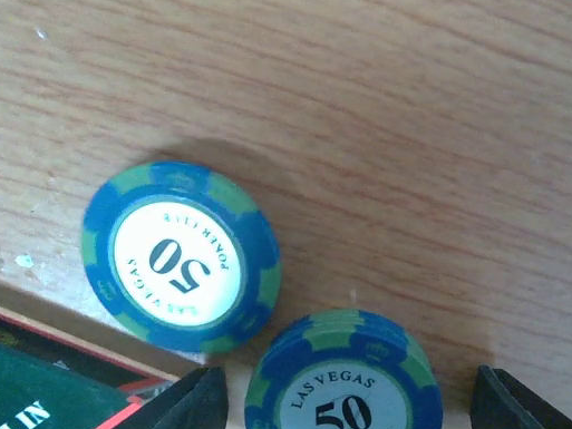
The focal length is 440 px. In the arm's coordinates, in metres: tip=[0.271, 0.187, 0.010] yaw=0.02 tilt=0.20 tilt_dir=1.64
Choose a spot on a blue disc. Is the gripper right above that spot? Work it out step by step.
Blue disc: at (182, 254)
Going straight down, the gripper lands at: (347, 391)
Error right in the picture ~ -0.030 m
Error up in the picture ~ 0.033 m
Picture right, in the arm's axes = (cos(yaw), sin(yaw)) = (cos(0.02), sin(0.02)) = (1.000, 0.020)
Picture up, in the arm's axes = (-sin(yaw), cos(yaw)) = (-0.020, 1.000)
Move = error right * picture right + error up * picture up = -0.030 * (1.000, 0.020) + 0.033 * (-0.020, 1.000) = (-0.031, 0.032) m
New position = tip + move = (0.271, 0.187) + (-0.031, 0.032) = (0.240, 0.219) m
Distance to move = sqrt((-0.031)**2 + 0.032**2) = 0.045 m
Lined up (within 0.02 m)? 0.045 >= 0.02, so no
